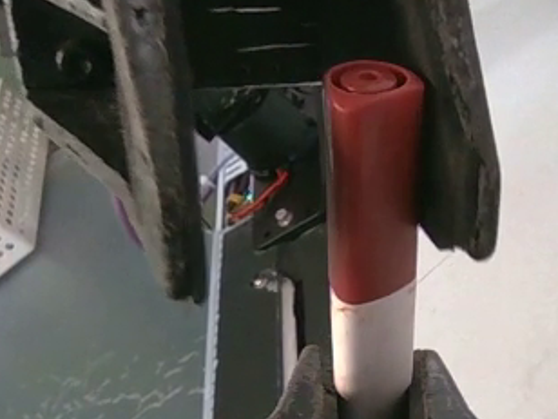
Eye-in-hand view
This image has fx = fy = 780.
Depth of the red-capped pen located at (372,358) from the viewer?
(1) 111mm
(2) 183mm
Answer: 1
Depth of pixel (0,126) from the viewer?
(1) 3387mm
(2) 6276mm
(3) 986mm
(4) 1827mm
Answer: 3
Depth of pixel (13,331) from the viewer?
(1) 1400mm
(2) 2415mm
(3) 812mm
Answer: 3
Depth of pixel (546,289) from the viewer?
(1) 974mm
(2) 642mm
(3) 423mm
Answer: 3
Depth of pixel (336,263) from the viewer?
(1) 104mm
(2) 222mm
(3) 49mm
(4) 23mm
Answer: 1
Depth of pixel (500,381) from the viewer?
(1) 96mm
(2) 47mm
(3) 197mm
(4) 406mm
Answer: 4
